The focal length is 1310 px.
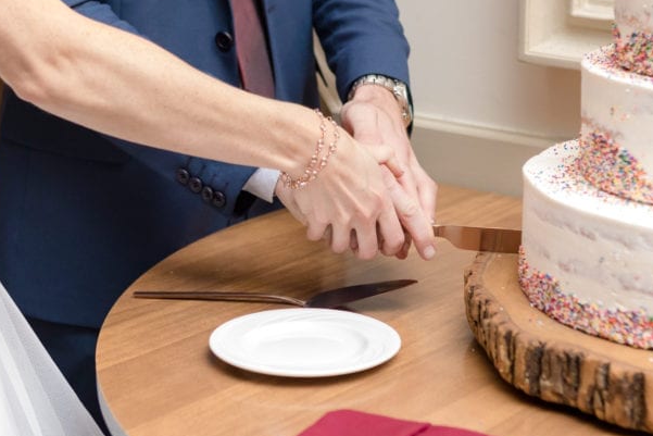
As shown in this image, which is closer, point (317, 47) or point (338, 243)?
point (338, 243)

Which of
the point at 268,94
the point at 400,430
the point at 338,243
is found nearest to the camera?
the point at 400,430

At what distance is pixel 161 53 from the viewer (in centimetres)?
161

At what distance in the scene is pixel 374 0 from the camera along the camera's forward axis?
2293 mm

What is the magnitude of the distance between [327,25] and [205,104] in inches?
28.5

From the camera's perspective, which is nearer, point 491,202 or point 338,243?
point 338,243

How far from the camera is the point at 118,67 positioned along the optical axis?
157 cm

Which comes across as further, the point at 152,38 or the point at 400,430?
the point at 152,38

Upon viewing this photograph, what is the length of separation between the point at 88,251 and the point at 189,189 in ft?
0.77

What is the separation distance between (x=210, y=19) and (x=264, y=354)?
2.25 feet

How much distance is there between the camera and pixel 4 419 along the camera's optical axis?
5.53 ft

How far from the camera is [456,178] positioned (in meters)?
2.84

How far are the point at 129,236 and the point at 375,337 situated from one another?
24.4 inches

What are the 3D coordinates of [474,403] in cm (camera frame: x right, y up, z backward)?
(17, -21, -151)

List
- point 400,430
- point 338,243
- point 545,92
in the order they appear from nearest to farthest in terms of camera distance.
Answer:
point 400,430 → point 338,243 → point 545,92

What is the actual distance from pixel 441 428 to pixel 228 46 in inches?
36.4

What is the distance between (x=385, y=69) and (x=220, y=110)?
613 mm

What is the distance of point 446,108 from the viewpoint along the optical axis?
2.83m

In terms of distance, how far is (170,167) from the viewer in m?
2.00

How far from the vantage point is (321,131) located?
175cm

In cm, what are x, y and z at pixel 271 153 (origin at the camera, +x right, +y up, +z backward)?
(-7, 8, -172)

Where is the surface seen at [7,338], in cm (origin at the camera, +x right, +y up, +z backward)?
(-43, -16, -180)

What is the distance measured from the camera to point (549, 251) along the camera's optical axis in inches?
61.7
